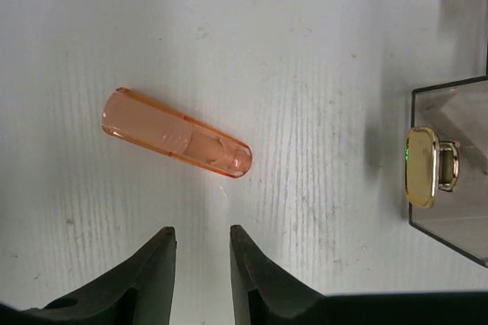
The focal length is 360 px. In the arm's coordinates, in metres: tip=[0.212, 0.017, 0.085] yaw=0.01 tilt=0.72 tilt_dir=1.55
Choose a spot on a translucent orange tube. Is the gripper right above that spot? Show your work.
Translucent orange tube: pixel (133, 117)
Going straight down, the gripper lands at: (203, 204)
Error right in the image ≈ -0.036 m
Error up in the image ≈ 0.050 m
Image right, in the arm's axes = (cos(yaw), sin(yaw)) = (cos(0.01), sin(0.01)) = (1.000, 0.010)
Image up, in the arm's axes = (-sin(yaw), cos(yaw)) = (-0.010, 1.000)
Move = error right * image right + error up * image up = -0.036 * (1.000, 0.010) + 0.050 * (-0.010, 1.000) = (-0.036, 0.050) m
Target = tip + move = (0.212, 0.017) + (-0.036, 0.050) = (0.176, 0.067) m
Distance to move = sqrt((-0.036)^2 + 0.050^2) = 0.062 m
Lined up (within 0.02 m)? 0.062 >= 0.02, so no
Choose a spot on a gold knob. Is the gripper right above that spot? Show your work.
Gold knob: pixel (432, 159)
Going straight down, the gripper lands at: (203, 204)
Error right in the image ≈ 0.102 m
Error up in the image ≈ 0.029 m
Image right, in the arm's axes = (cos(yaw), sin(yaw)) = (cos(0.01), sin(0.01)) = (1.000, 0.010)
Image up, in the arm's axes = (-sin(yaw), cos(yaw)) = (-0.010, 1.000)
Move = error right * image right + error up * image up = 0.102 * (1.000, 0.010) + 0.029 * (-0.010, 1.000) = (0.102, 0.030) m
Target = tip + move = (0.212, 0.017) + (0.102, 0.030) = (0.314, 0.047) m
Distance to move = sqrt(0.102^2 + 0.030^2) = 0.106 m
Lined up (within 0.02 m)? 0.106 >= 0.02, so no
